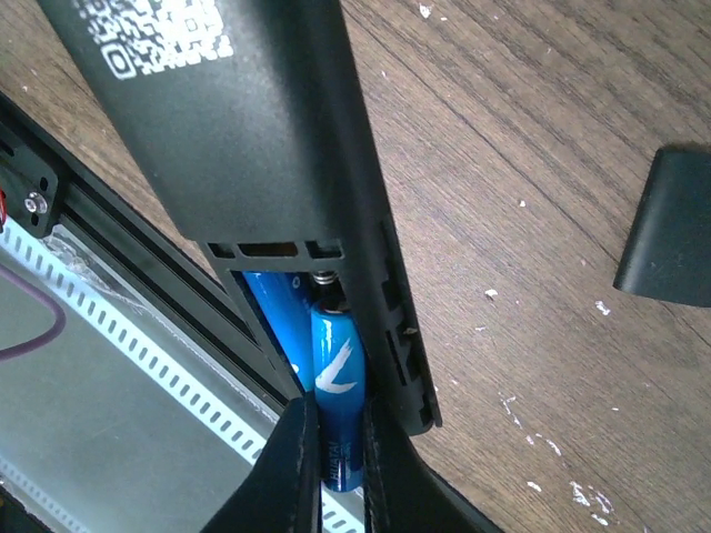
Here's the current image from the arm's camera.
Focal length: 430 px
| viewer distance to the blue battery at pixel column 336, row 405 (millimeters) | 86 |
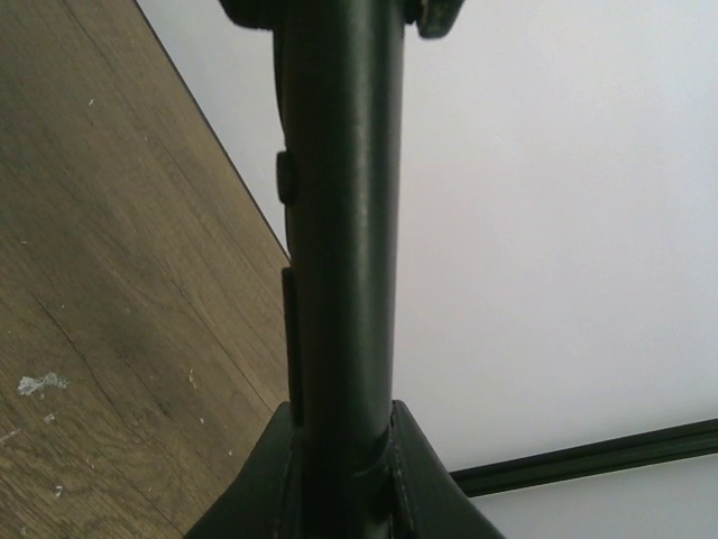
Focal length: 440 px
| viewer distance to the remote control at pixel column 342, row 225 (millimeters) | 58 |
